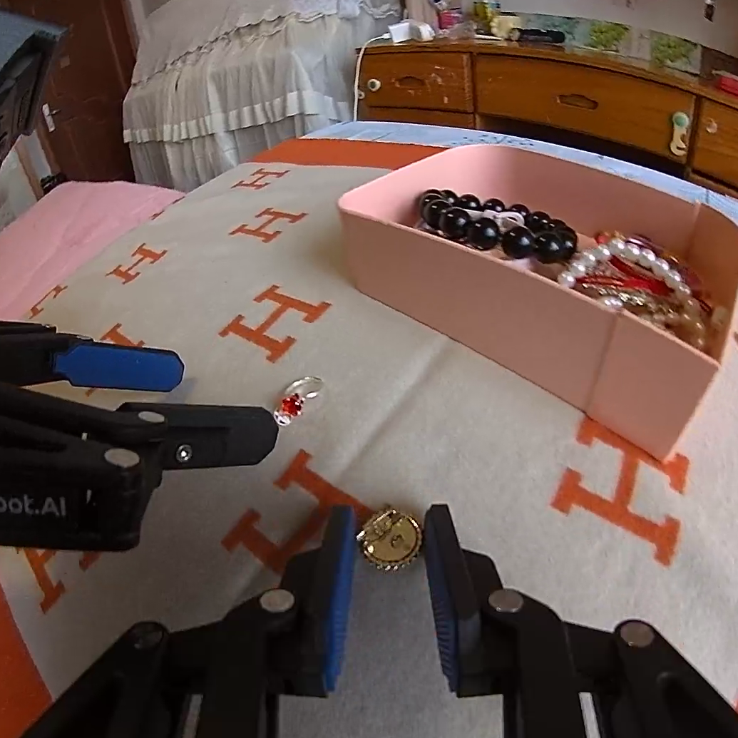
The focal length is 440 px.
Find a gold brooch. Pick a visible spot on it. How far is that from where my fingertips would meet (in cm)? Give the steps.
Where the fingertips would meet: pixel (392, 524), depth ≈ 12.9 cm
Gold brooch: pixel (388, 537), depth ≈ 12.6 cm
Ahead = object depth - fingertip depth = 12.6 - 12.9 = -0.3 cm
Right of the fingertips ≈ -0.1 cm
Down from the fingertips ≈ 0.3 cm
Distance = √(ahead² + right² + down²) = √((-0.3)² + (-0.1)² + 0.3²) = 0.4 cm
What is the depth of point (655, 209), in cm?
18.5
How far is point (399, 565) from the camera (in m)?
0.122
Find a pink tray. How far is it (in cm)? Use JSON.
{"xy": [610, 364], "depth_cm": 12.8}
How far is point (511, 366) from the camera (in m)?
0.167
